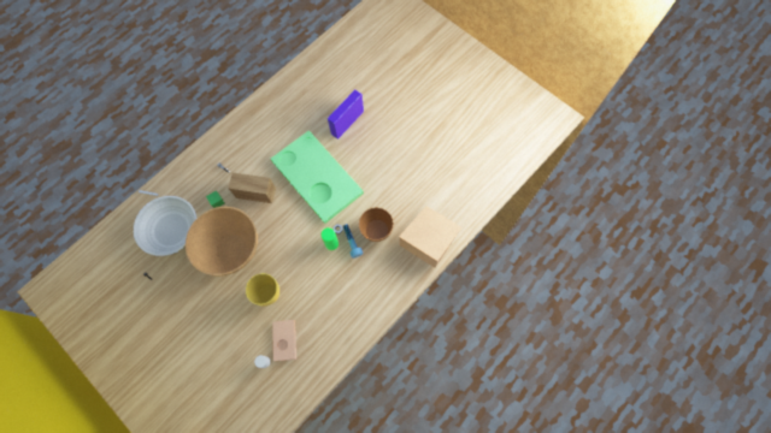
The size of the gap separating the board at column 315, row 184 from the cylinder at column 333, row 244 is 3 cm.
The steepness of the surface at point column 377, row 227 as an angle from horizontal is 1°.
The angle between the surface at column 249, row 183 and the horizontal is 0°.
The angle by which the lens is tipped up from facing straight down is 20°.
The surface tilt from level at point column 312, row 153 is 0°.
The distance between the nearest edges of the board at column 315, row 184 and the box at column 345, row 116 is 3 cm.
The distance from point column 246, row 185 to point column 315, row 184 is 13 cm.
